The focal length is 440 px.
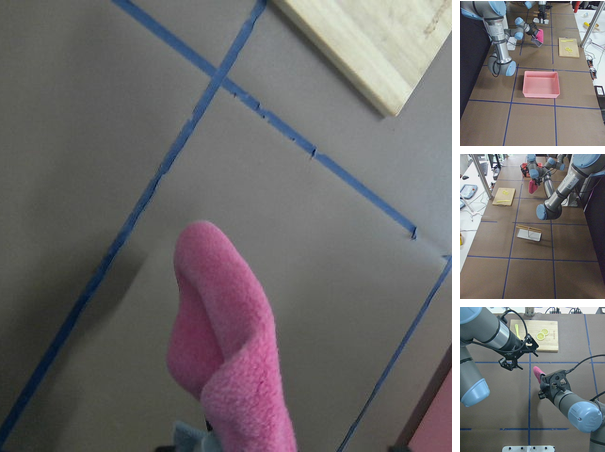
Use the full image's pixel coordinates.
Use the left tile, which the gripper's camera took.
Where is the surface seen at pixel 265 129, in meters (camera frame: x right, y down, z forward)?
(0.039, -0.095, 0.430)

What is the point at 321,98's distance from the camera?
444mm

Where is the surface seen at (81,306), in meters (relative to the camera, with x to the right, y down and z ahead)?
(-0.130, 0.073, 0.404)

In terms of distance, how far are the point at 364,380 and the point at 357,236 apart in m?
0.198

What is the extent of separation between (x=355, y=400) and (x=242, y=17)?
0.469m

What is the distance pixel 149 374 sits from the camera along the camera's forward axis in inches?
17.46

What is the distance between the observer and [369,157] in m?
0.481

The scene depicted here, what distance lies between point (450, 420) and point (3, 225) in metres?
0.588

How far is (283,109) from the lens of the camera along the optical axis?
0.432 m

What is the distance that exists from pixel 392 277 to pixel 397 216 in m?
0.078

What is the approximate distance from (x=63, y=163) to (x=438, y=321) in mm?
506

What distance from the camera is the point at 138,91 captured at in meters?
0.380

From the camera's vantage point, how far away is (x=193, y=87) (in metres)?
0.396

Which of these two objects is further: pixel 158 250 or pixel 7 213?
pixel 158 250

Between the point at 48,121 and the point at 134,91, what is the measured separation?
0.074 meters

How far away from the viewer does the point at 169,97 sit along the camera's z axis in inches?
15.39

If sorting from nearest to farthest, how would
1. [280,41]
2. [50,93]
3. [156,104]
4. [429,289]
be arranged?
[50,93] → [156,104] → [280,41] → [429,289]

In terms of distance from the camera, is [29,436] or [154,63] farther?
[29,436]

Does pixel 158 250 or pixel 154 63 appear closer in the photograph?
pixel 154 63

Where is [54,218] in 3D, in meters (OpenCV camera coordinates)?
(-0.144, -0.006, 0.380)

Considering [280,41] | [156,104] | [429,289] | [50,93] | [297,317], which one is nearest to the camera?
[50,93]

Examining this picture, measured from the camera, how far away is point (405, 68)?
455 millimetres

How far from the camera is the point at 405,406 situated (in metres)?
0.594
